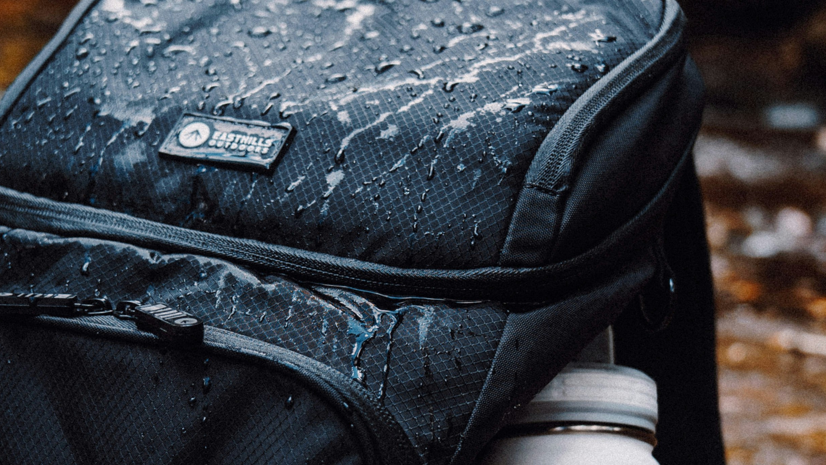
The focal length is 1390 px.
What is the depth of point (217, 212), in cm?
57.8
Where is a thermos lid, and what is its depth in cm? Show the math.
Location: (594, 398)
Edges: (523, 405), (657, 394)
Span in pixels = sqrt((657 - 523)^2 + (405 - 394)^2) = 134 px
True span: about 5.4 cm
Distance = focal length * true span / span in pixels = 1390 * 5.4 / 134 = 56.0 cm
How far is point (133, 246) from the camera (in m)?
0.58
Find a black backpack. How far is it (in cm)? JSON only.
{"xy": [313, 441], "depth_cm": 50.3}
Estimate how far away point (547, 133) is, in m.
0.55
